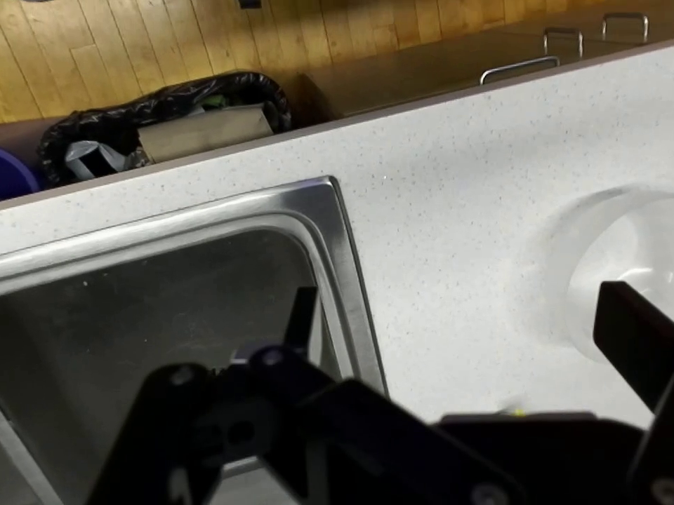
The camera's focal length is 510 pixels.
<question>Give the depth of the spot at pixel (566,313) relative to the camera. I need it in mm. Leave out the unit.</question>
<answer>620</answer>
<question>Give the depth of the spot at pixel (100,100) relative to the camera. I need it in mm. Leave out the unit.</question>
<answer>1259</answer>
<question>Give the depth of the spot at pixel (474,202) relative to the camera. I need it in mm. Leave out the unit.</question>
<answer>551</answer>
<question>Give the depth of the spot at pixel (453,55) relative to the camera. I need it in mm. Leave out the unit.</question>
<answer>1059</answer>
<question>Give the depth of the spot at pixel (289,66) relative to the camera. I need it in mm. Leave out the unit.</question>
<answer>1288</answer>
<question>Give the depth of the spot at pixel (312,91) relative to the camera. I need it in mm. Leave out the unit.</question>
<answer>1054</answer>
